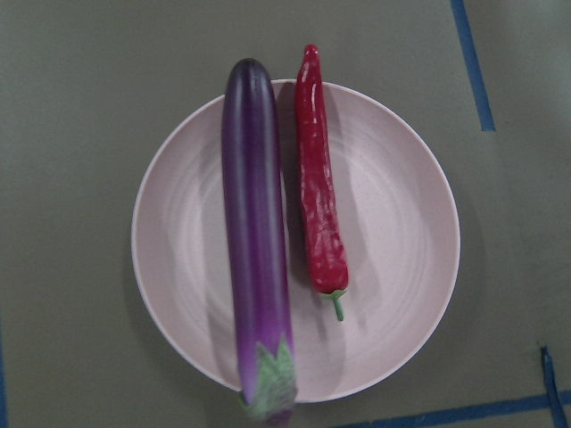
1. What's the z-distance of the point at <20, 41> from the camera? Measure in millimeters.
350
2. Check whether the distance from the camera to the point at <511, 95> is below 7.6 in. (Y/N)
N
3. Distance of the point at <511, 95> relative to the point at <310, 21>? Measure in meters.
0.172
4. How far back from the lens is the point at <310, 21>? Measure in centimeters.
34.4
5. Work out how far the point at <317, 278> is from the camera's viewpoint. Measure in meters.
0.278
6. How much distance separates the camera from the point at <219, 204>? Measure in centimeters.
31.5
